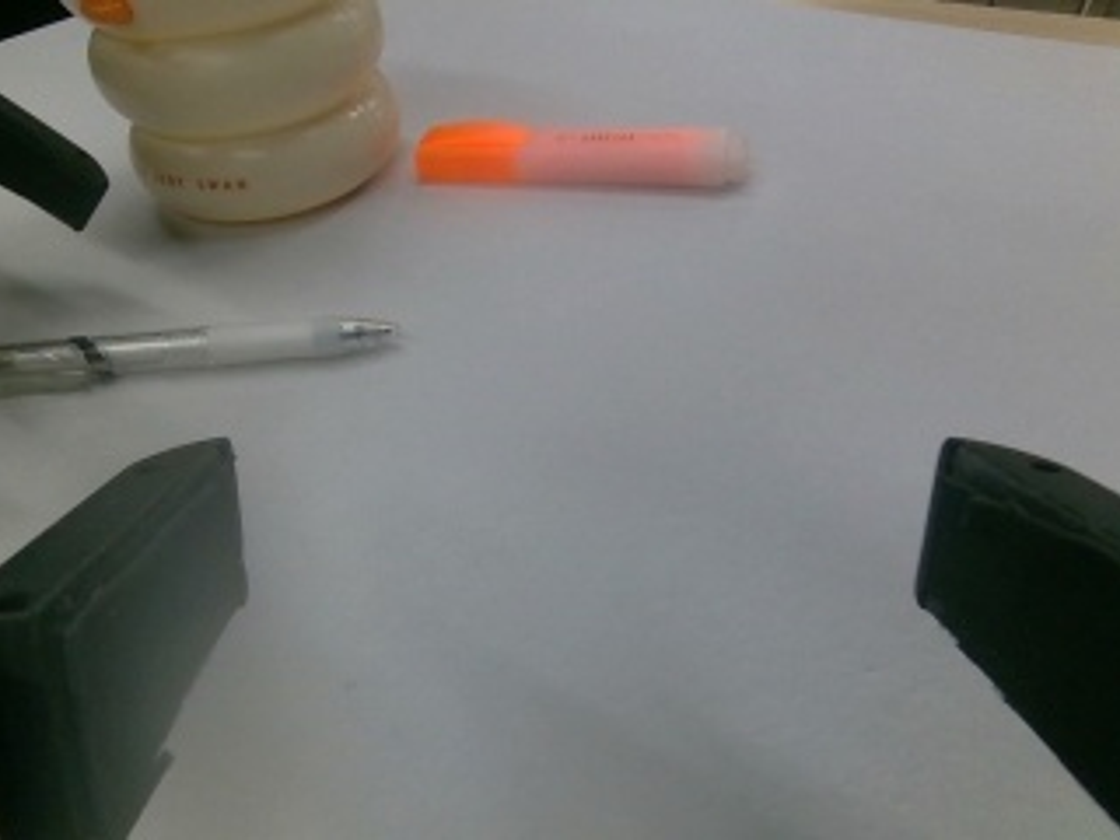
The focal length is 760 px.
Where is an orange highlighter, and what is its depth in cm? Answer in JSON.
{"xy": [470, 152], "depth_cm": 27.9}
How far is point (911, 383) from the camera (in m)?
0.190
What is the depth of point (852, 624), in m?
0.145
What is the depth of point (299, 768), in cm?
13.6
